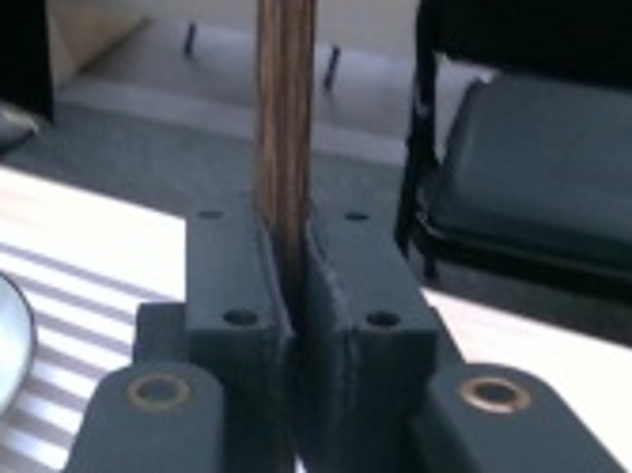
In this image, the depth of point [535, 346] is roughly 0.48 m.
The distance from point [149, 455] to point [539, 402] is 0.03 m.
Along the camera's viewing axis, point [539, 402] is 0.07 m out.
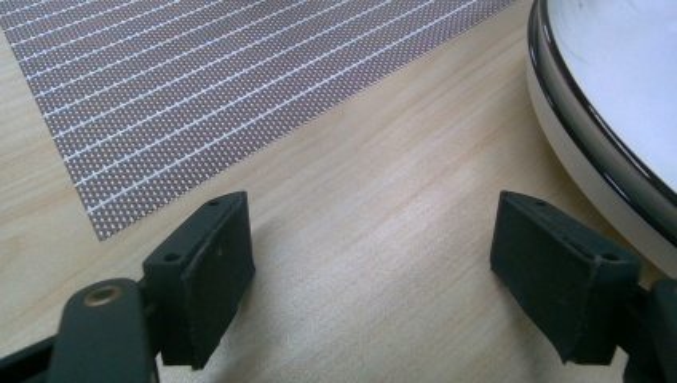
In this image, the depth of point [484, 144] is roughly 0.13 m.
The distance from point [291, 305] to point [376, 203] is 0.04 m.
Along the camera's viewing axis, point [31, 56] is 0.15 m out.
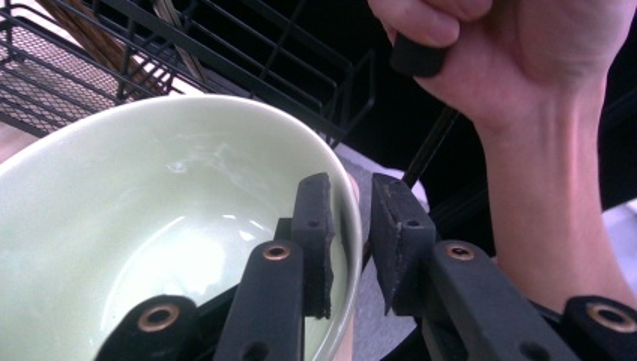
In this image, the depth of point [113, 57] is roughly 0.19 m.
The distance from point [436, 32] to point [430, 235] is 0.11 m.
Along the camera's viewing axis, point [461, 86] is 0.16 m out.
